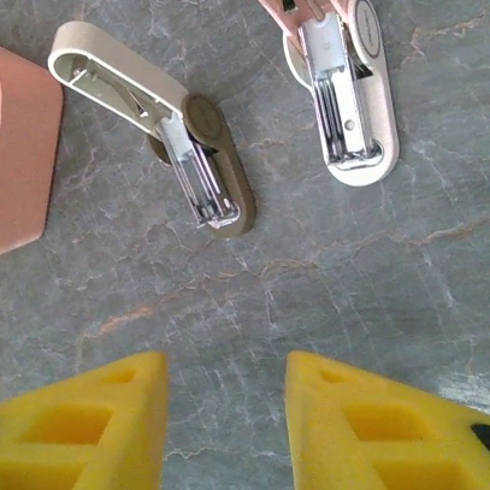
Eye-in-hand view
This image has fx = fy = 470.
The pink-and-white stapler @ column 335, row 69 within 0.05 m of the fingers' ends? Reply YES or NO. NO
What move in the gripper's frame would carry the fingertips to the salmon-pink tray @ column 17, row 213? 0.129 m left, 0.063 m down, 0.187 m forward
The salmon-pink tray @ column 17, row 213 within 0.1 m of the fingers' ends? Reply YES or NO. NO
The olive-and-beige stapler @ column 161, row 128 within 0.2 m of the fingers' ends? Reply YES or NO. YES
